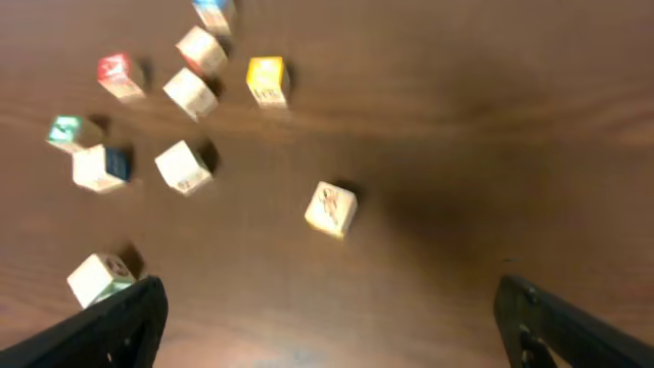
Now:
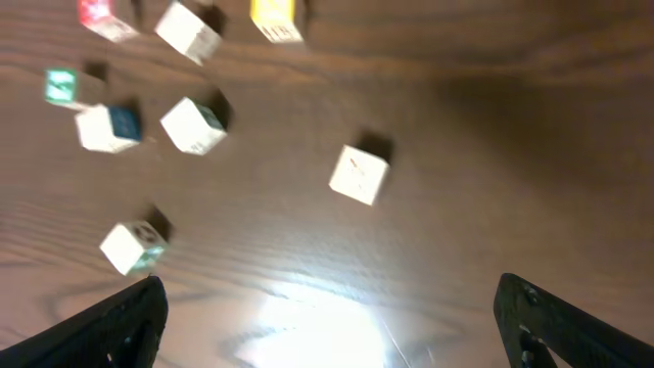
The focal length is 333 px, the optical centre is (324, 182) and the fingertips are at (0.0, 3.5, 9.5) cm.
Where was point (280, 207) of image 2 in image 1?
[255, 242]
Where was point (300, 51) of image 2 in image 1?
[284, 112]
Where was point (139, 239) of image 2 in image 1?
[110, 270]
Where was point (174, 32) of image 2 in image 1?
[179, 89]
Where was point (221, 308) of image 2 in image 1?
[185, 351]
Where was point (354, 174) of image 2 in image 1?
[328, 206]
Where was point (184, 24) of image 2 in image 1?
[188, 82]
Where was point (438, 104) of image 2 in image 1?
[398, 156]
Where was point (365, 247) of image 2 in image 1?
[334, 279]
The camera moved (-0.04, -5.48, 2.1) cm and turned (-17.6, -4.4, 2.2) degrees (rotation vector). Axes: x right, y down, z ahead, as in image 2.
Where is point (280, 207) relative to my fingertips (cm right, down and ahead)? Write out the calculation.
Match in image 1: (255, 242)
Lens distortion: small
Without the rotation = (255, 242) rotated by (17.6, 4.4, -2.2) degrees = (282, 141)
Disparity in y = 141 - 207 = -66 px
Pixels from centre = 141 - 182 = -41 px
Depth = (focal length × move down - pixels from centre × move ahead) / disparity = (333 × (-5.48) - (-41) × 2.1) / (-66) = (-1824.84 - (-86.1)) / (-66) = -1738.74 / (-66) = 26.3 cm
Right of the camera = (x - centre x) × depth / focal length = (280 - 324) × 26.3 / 333 = -3.5 cm
Down from the camera = (y - centre y) × depth / focal length = (207 - 182) × 26.3 / 333 = 2.0 cm
From the fingertips = (right, down, depth) - fingertips = (-3.5, 2.0, 26.3) - (0.0, 3.5, 9.5) = (-3.5, -1.5, 16.8) cm
Between the fingers? no
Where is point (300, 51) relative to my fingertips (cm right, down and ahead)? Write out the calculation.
Match in image 1: (284, 112)
Lens distortion: small
Without the rotation = (284, 112) rotated by (17.6, 4.4, -2.2) degrees = (302, -4)
Disparity in y = -4 - 51 = -55 px
Pixels from centre = -4 - 182 = -186 px
Depth = (focal length × move down - pixels from centre × move ahead) / disparity = (333 × (-5.48) - (-186) × 2.1) / (-55) = (-1824.84 - (-390.6)) / (-55) = -1434.24 / (-55) = 26.1 cm
Right of the camera = (x - centre x) × depth / focal length = (300 - 324) × 26.1 / 333 = -1.9 cm
Down from the camera = (y - centre y) × depth / focal length = (51 - 182) × 26.1 / 333 = -10.3 cm
From the fingertips = (right, down, depth) - fingertips = (-1.9, -10.3, 26.1) - (0.0, 3.5, 9.5) = (-1.9, -13.8, 16.6) cm
Between the fingers? no
